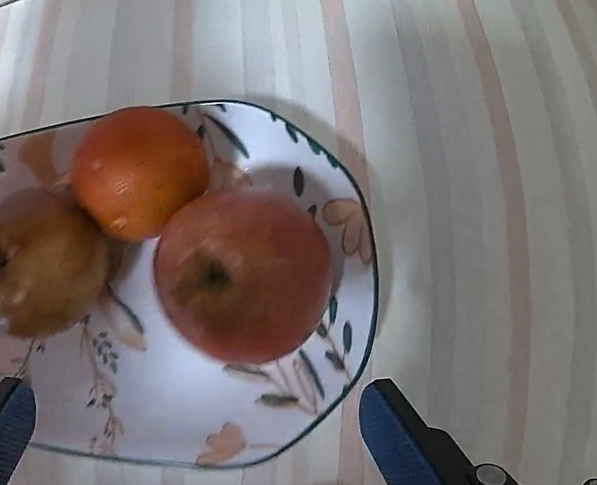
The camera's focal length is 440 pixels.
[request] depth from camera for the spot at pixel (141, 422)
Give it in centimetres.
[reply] approx. 17.5 centimetres
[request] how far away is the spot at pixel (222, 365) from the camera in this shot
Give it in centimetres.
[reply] approx. 18.6 centimetres
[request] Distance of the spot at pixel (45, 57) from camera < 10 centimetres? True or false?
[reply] false
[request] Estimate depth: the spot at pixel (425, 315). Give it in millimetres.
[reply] approx. 193 millimetres
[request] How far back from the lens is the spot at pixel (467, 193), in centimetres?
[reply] approx. 20.1 centimetres
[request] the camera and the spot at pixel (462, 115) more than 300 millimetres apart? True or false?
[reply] false
